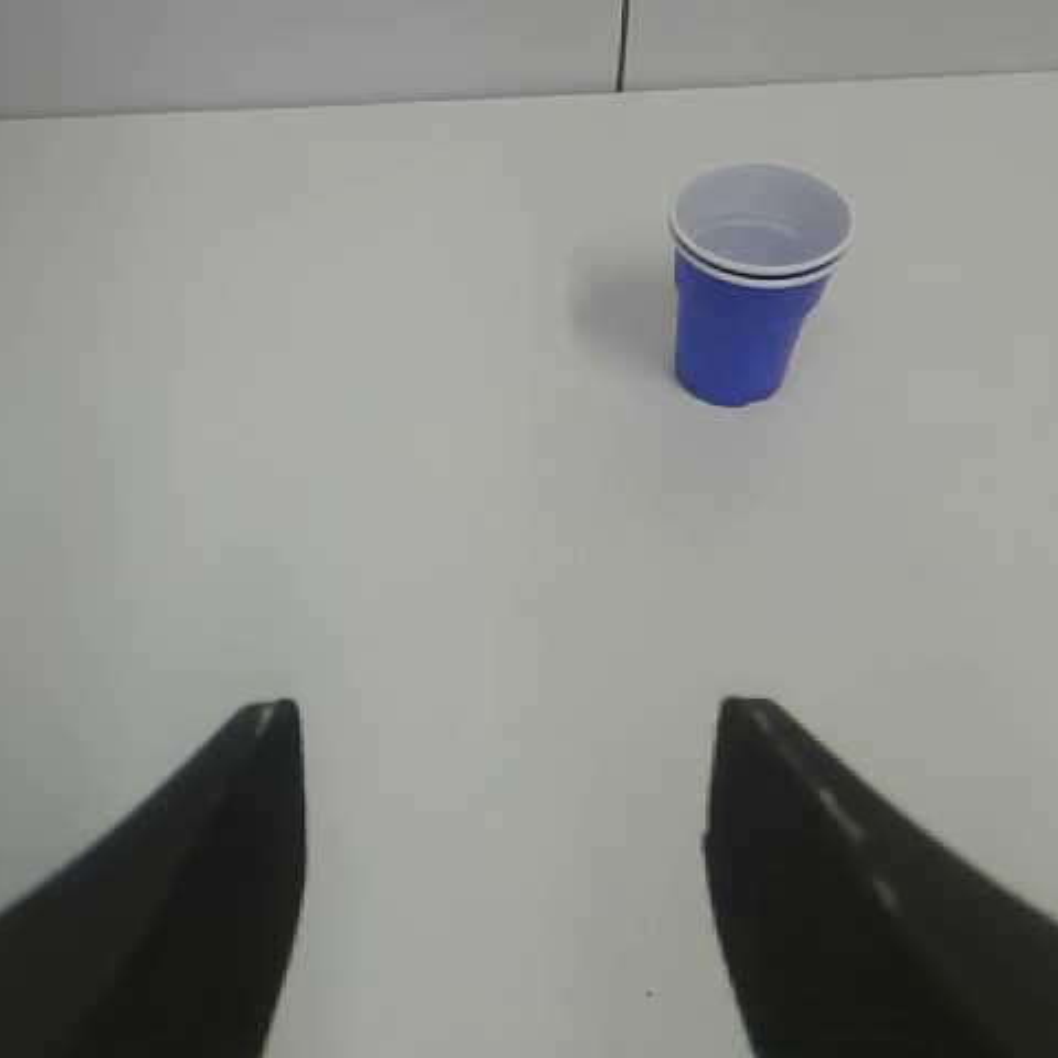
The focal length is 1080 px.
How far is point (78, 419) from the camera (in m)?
0.496
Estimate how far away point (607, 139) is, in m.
0.630
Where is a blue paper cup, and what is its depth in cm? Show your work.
Pixel: (761, 232)
Edge pixels: (683, 385), (788, 169)
Span in the image = √((788 - 683)² + (385 - 169)²) = 240 px
Physical span ≈ 10.2 cm
Distance = focal length × physical span / span in the image = 1080 × 10.2 / 240 = 45.9 cm
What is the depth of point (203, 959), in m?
0.085
